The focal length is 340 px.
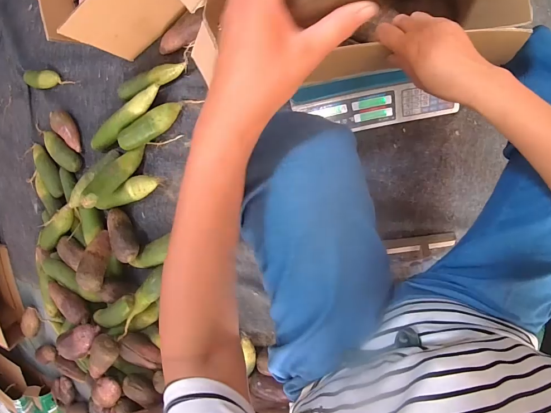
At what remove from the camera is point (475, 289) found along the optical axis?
37.3 centimetres

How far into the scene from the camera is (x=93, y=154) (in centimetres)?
84.2

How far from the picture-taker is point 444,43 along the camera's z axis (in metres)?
0.26

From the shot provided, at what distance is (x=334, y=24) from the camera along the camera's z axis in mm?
195

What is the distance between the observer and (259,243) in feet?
0.98

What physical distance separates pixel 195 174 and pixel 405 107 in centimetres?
52.2

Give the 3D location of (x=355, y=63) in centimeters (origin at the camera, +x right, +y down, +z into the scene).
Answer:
(8.6, -16.3, 35.9)

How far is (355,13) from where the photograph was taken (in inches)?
7.56

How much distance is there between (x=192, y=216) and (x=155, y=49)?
68.1 cm

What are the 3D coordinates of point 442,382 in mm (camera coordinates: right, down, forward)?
(122, 144, 223)

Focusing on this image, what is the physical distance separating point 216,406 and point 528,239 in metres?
0.36

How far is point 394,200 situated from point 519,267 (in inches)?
14.98

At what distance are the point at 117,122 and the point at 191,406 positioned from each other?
689 millimetres

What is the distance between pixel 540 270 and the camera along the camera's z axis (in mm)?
304

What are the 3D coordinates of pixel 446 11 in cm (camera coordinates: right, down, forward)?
(27.2, -33.2, 45.7)

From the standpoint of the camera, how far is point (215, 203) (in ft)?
0.72

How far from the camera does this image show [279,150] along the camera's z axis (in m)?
0.25
